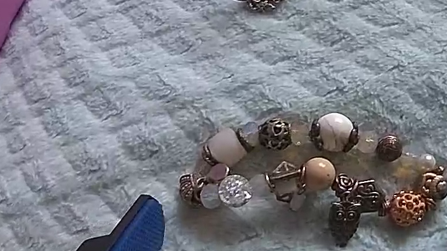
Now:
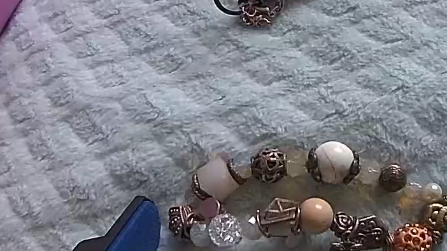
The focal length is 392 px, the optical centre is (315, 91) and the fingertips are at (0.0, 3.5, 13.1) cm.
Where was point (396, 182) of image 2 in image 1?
[392, 151]
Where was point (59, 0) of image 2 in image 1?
out of view
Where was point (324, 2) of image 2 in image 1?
out of view
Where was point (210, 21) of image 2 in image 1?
[218, 6]
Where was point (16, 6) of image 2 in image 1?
out of view
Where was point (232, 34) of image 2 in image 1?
[239, 18]
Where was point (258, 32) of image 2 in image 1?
[264, 16]
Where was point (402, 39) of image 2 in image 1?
[398, 23]
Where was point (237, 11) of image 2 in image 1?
out of view
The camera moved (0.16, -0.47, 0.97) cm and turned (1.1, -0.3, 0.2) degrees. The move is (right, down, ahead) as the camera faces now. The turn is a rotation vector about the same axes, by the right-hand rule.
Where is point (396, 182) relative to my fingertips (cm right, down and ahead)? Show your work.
In image 1: (392, 151)
Lens distortion: too large to triangulate
Depth ≈ 10.9 cm
Right of the camera = (x - centre x) * depth / focal length = (396 - 315) * 10.9 / 392 = 2.3 cm
Down from the camera = (y - centre y) * depth / focal length = (182 - 91) * 10.9 / 392 = 2.5 cm
From the fingertips = (right, down, depth) - fingertips = (2.3, 2.5, 10.9) - (0.0, 3.5, 13.1) = (2.3, -1.0, -2.2) cm
Between the fingers? maybe
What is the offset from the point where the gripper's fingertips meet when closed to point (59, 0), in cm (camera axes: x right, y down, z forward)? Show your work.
In image 1: out of view, so can't triangulate
Depth ≈ 15.1 cm
Right of the camera ≈ -12.0 cm
Down from the camera ≈ -4.3 cm
From the fingertips = (right, down, depth) - fingertips = (-12.0, -4.3, 15.1) - (0.0, 3.5, 13.1) = (-12.0, -7.8, 2.0) cm
Between the fingers? no
